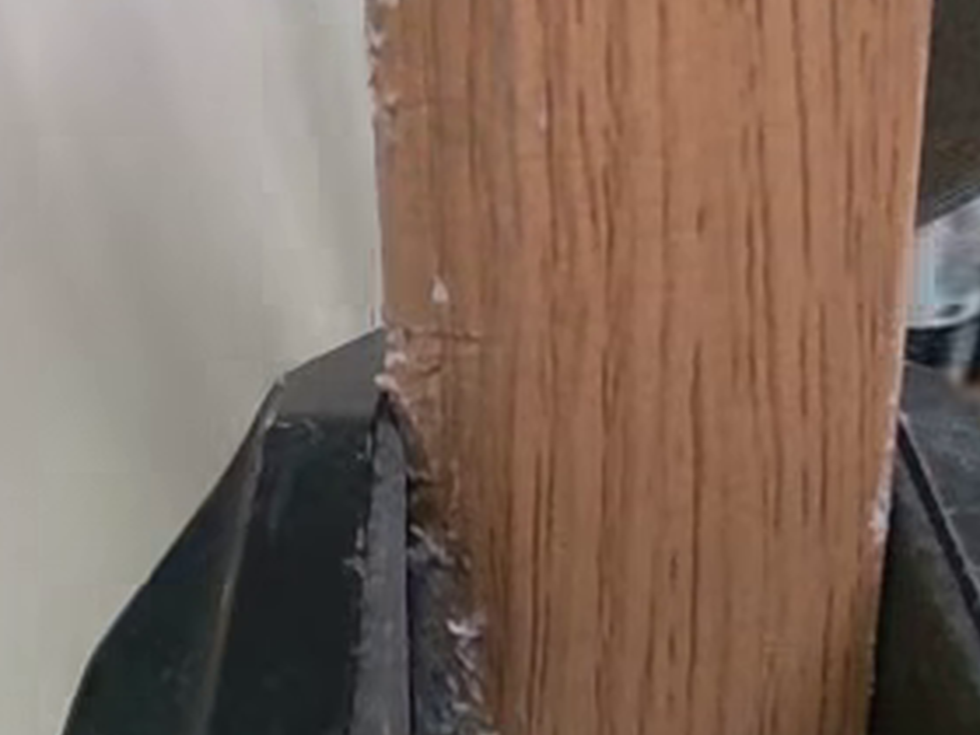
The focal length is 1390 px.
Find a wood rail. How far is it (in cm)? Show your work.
Position in the image: (649, 274)
Edge pixels: (390, 280), (901, 280)
Size in pixels = 901 - 390 = 511 px
Actual size ≈ 2.6 cm
Distance = focal length * actual size / size in pixels = 1390 * 2.6 / 511 = 7.1 cm
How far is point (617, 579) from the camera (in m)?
0.072
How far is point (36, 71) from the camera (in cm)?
21.8
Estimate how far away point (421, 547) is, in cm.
7.7
